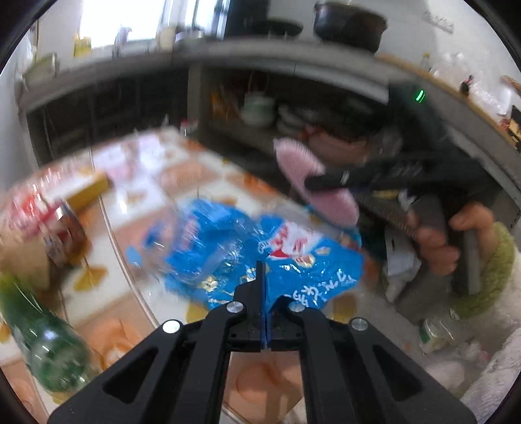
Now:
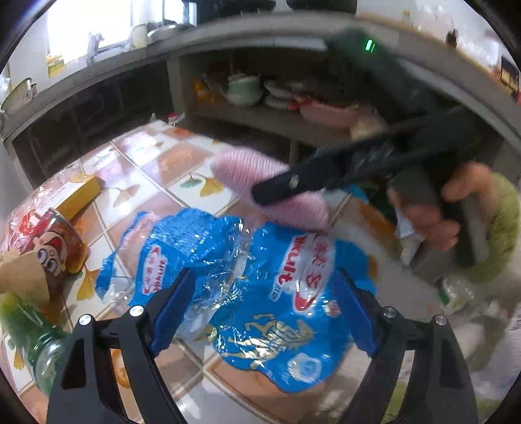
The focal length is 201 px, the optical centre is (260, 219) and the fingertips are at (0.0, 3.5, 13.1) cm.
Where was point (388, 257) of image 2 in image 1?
[373, 292]
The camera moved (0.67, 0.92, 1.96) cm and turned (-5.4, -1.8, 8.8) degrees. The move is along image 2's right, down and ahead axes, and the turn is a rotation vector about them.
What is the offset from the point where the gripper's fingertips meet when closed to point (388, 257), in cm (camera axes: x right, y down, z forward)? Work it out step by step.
Same point in image 1: (373, 292)
Lens distortion: too large to triangulate
Depth by eye ≈ 17.9 cm
Right of the camera ≈ 13.7 cm
Down from the camera ≈ 4.0 cm
From the fingertips = (right, down, depth) - fingertips = (13.7, 4.0, 17.9) - (0.0, 3.5, 13.1) = (13.7, 0.5, 4.8) cm
If I closed now, would that point be between the fingertips? no
